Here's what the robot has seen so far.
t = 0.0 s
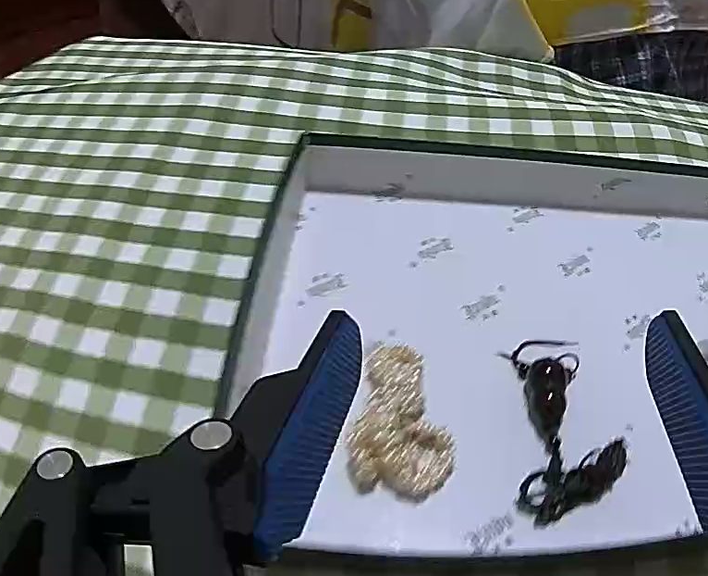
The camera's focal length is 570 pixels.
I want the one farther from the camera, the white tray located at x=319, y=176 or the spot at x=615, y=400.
the white tray located at x=319, y=176
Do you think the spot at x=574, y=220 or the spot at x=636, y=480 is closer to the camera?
the spot at x=636, y=480
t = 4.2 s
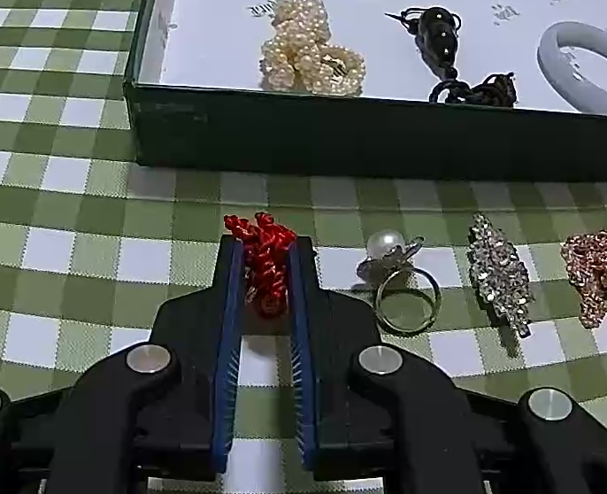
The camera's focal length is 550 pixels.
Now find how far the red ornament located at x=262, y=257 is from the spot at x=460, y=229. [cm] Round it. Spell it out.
eight centimetres
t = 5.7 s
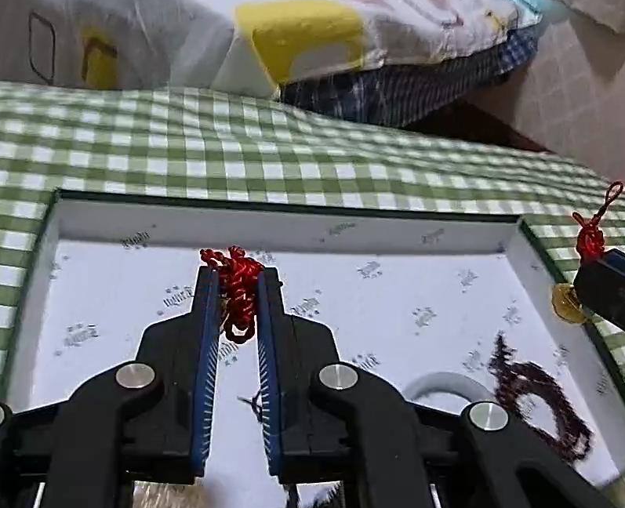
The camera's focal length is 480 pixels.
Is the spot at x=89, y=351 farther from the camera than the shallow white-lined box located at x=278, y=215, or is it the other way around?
the shallow white-lined box located at x=278, y=215
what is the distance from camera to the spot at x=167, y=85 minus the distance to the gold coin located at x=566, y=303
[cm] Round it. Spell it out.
thirty-two centimetres
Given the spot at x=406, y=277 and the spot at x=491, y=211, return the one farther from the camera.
the spot at x=491, y=211
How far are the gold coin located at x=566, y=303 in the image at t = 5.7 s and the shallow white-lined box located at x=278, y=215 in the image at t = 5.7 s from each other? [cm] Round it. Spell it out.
seventeen centimetres
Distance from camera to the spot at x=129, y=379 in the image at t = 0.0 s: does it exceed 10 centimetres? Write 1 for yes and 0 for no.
1
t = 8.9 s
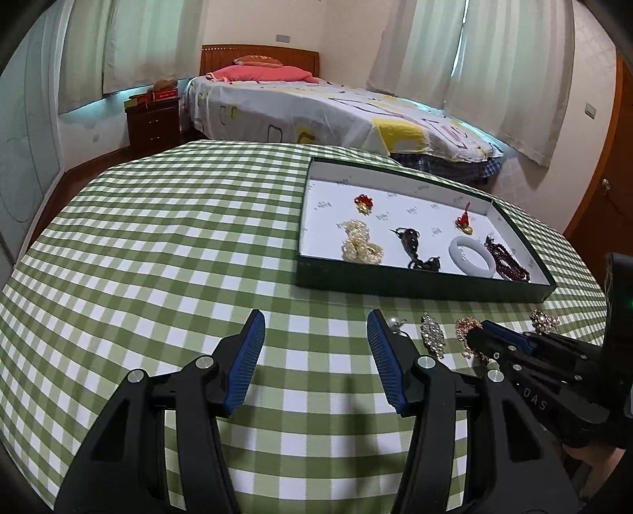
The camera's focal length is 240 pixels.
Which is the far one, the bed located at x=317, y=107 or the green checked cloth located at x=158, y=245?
the bed
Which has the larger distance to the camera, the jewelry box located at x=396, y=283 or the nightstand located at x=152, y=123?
the nightstand
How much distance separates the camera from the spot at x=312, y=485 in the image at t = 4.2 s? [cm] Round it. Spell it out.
thirteen centimetres
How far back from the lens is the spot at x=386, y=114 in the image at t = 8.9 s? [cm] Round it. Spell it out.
sixty-five centimetres
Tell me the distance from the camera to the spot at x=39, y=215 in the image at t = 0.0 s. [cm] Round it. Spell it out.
thirty centimetres
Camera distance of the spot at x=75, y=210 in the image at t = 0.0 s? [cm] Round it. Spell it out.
thirty-one centimetres
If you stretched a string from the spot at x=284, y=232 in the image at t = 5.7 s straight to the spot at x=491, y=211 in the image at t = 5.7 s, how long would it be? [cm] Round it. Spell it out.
twenty-one centimetres
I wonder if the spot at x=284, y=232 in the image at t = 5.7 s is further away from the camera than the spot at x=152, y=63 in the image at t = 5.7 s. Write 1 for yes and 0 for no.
0
